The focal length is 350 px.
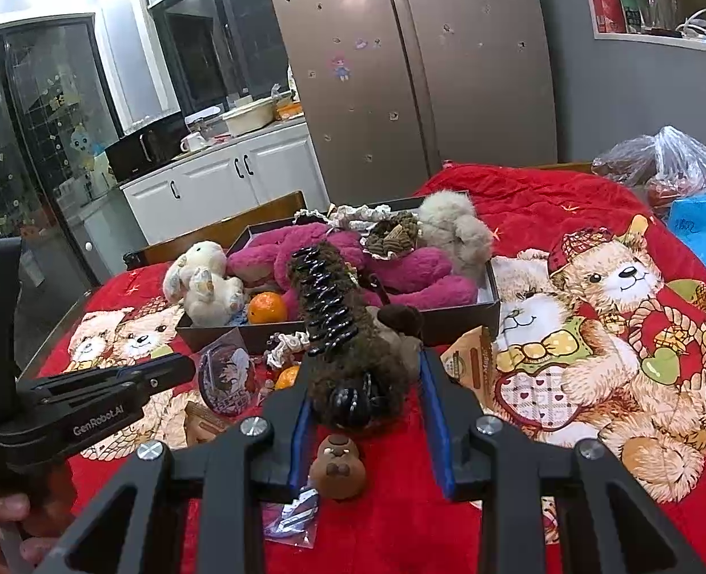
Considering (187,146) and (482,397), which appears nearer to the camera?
(482,397)

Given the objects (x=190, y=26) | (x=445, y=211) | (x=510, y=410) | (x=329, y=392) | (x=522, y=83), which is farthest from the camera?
(x=190, y=26)

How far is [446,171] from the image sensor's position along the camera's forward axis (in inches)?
19.15

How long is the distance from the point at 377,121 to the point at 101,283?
1.81 m

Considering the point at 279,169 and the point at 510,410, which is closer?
the point at 510,410

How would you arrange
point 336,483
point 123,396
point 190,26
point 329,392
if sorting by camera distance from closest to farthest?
point 329,392 → point 123,396 → point 336,483 → point 190,26

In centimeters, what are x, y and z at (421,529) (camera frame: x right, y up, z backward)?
(3.8, -14.5, -16.9)

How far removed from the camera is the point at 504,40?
2.859 ft

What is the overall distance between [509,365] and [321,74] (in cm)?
112.5

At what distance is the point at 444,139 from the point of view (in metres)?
1.12

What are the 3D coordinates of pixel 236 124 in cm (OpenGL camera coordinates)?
(-61.9, 83.4, -161.7)

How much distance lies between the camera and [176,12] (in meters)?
1.55

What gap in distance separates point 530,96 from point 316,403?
1278 mm

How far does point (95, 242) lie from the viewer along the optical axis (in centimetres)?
175.1

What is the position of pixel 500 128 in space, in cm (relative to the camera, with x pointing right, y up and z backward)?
(51.4, 55.2, -106.7)

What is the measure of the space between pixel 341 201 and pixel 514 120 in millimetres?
717

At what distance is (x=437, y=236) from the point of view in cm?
31.6

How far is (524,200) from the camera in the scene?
0.41m

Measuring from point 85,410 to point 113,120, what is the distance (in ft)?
8.40

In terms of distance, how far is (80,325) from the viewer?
0.47 m

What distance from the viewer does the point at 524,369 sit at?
23.5 cm

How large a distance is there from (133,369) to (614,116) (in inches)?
45.98

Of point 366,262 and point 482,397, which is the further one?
point 366,262
